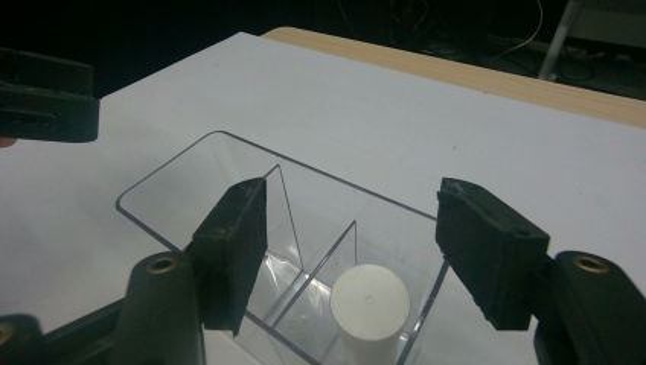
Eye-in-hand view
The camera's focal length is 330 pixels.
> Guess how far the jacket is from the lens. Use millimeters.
Not in this picture
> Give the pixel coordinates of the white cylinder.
370,303
